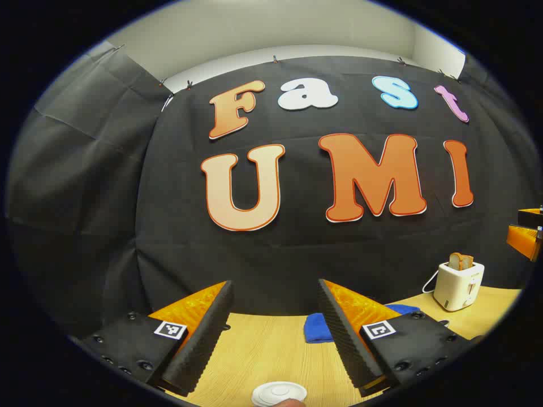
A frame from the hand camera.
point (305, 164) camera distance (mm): 572
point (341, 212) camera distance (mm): 527
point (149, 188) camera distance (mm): 655
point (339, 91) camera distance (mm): 570
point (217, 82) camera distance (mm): 714
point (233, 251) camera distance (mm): 595
